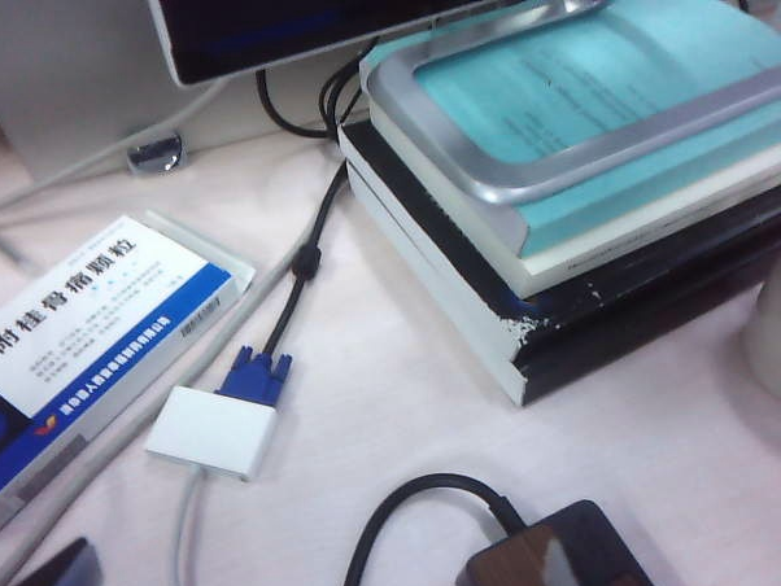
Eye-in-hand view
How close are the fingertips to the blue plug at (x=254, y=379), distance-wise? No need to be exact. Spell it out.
two hundred fifty millimetres
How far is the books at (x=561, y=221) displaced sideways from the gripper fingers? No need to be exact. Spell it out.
right by one hundred two millimetres
